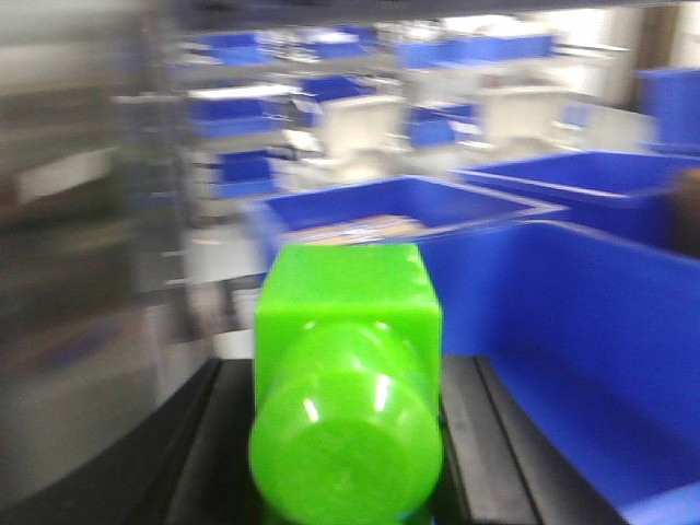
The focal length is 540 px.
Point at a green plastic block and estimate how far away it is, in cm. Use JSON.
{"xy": [346, 448], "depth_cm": 7.7}
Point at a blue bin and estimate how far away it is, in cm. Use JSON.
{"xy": [608, 202], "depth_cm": 78.7}
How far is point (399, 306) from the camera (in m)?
0.092
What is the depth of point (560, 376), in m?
0.597
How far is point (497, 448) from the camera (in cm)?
8.4
